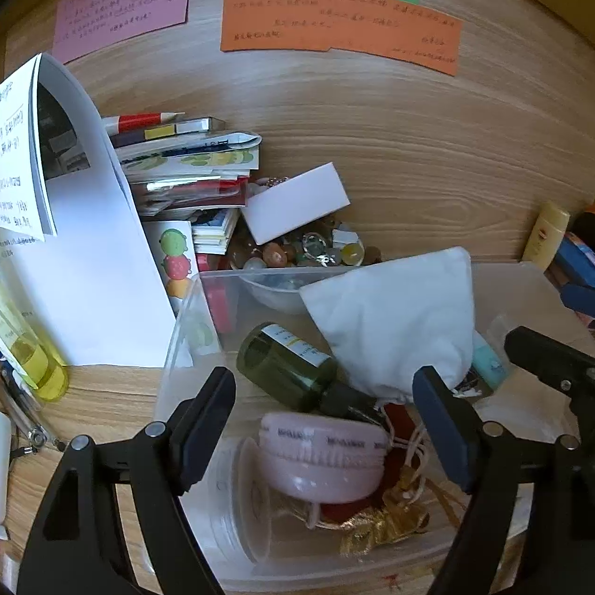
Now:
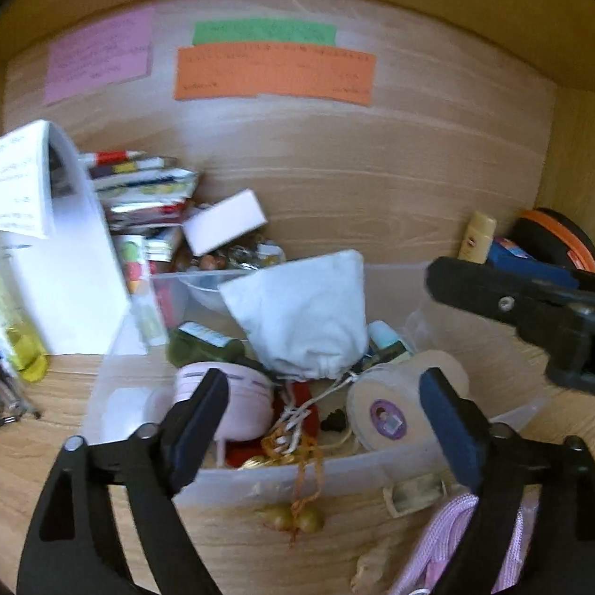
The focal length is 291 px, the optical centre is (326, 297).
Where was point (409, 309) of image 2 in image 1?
[499, 311]
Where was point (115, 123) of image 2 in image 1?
[143, 82]
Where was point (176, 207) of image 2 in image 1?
[237, 183]
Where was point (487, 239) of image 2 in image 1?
[559, 233]
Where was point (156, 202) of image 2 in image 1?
[211, 176]
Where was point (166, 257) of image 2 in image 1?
[222, 249]
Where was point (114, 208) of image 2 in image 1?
[151, 185]
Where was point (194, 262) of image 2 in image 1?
[256, 252]
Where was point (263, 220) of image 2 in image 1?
[347, 201]
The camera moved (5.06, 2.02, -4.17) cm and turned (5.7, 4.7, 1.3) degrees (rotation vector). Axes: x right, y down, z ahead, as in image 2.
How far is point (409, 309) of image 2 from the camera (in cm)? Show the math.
Same point in image 1: (499, 311)
Lens distortion: too large to triangulate
Estimated depth: about 26.8 cm
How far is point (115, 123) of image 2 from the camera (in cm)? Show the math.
Same point in image 1: (143, 82)
Lens distortion: too large to triangulate
Estimated depth: about 19.9 cm
